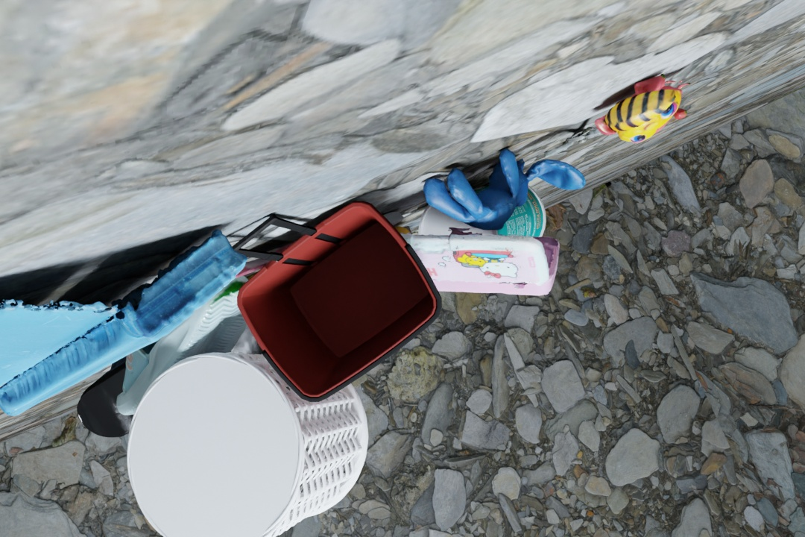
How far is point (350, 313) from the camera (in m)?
0.486
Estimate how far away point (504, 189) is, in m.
0.611
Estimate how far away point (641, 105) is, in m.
0.587
